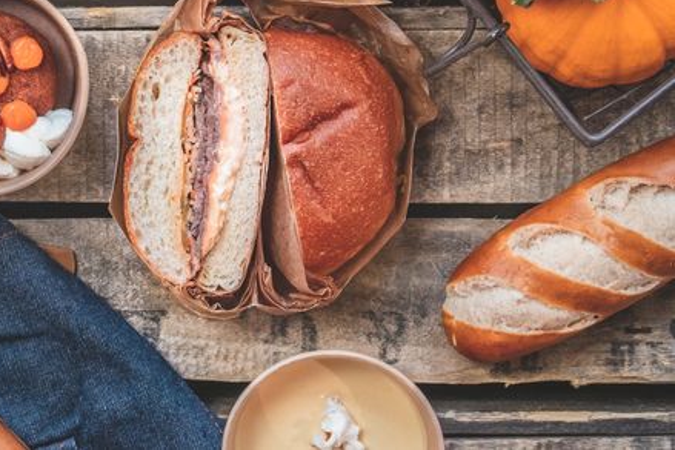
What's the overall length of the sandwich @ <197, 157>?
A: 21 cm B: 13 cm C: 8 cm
B: 13 cm
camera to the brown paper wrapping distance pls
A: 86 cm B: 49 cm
A: 86 cm
